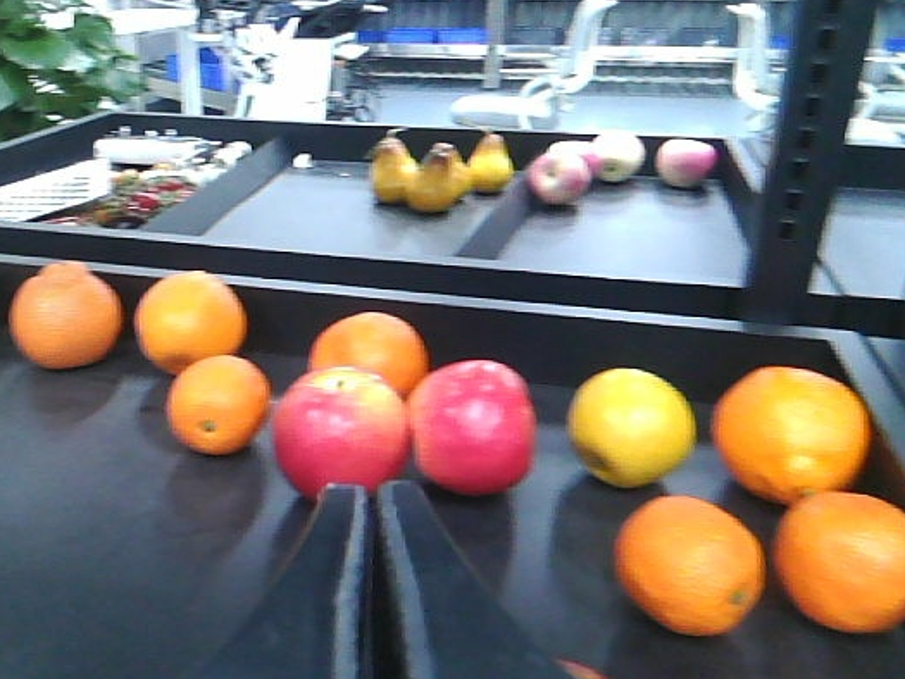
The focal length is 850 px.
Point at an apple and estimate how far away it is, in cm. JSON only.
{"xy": [340, 417], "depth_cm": 55.6}
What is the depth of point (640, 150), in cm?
136.7
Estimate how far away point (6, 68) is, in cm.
220.7
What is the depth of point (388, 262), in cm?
86.6
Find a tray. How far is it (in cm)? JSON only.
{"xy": [42, 573], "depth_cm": 53.0}
